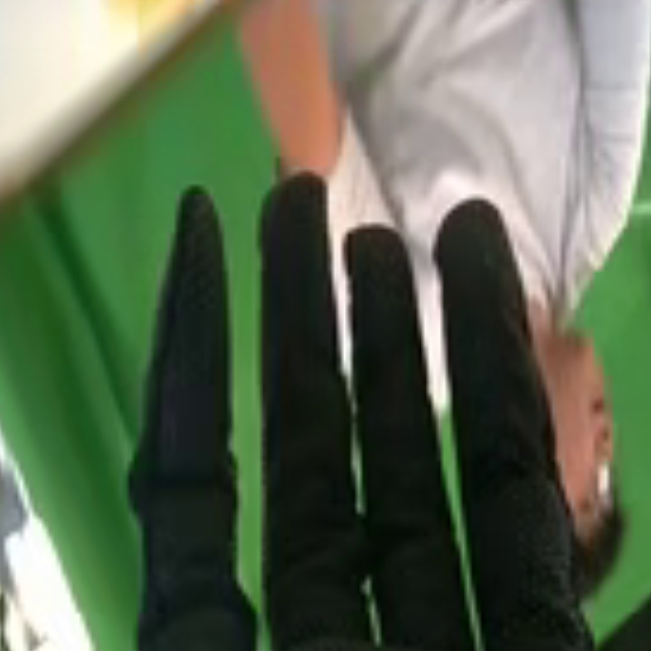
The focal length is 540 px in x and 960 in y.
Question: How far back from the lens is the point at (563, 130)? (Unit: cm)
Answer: 69.0 centimeters

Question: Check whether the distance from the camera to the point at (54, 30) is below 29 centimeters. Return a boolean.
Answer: true

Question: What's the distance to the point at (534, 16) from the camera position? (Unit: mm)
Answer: 678 millimeters

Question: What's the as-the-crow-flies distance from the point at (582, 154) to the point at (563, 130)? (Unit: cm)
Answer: 3.2 centimeters

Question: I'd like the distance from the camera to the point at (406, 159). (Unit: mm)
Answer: 685 millimeters

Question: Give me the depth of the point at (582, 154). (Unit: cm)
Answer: 69.2 centimeters

